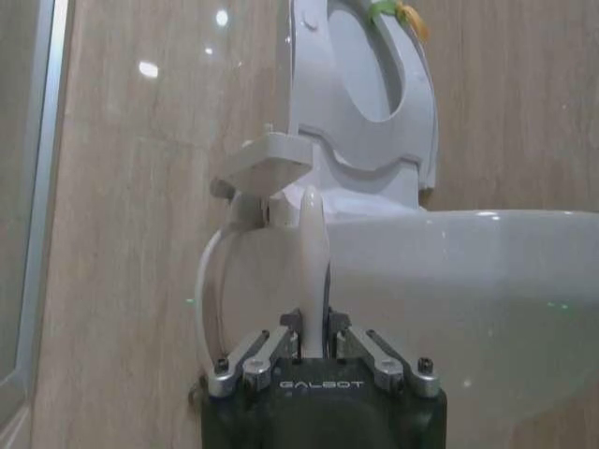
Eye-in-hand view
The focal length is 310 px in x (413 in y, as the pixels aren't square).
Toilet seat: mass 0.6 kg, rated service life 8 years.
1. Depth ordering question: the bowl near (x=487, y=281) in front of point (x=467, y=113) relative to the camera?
Yes
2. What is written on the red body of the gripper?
The gripper body is black, not red; it reads GALBOT.
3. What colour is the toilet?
White
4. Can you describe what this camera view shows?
A robot gripper reaches into a bathroom scene with a toilet whose seat is raised. A long, rounded piece is between the gripper's fingers. Behind the toilet are smooth tiles, and a metal-framed panel stands at the left edge.
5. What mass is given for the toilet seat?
0.6 kg
